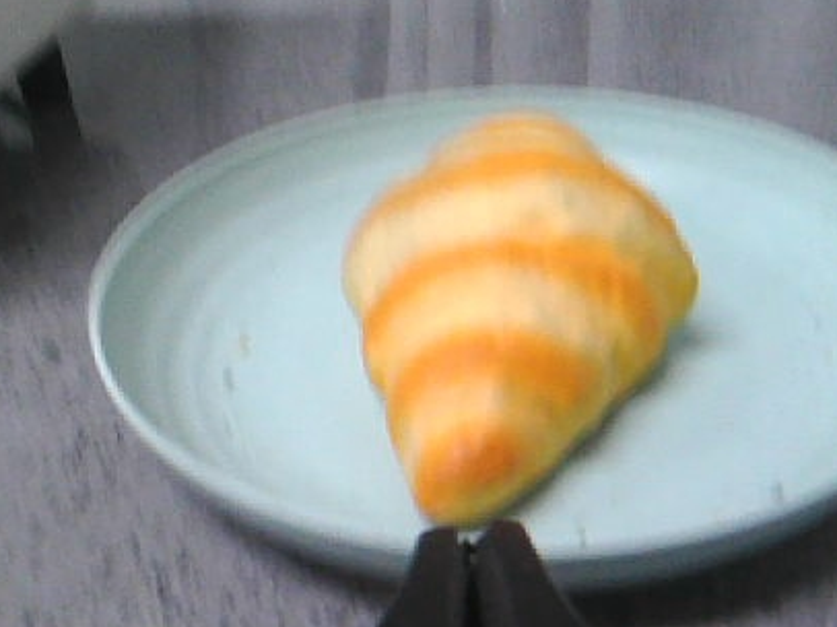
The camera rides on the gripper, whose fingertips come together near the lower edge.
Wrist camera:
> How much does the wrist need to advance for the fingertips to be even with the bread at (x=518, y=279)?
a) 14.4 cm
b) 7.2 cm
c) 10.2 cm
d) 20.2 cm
c
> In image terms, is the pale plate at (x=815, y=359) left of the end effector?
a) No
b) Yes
a
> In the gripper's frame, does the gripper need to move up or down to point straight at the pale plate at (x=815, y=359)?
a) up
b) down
b
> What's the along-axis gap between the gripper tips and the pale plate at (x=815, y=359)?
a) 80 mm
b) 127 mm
b
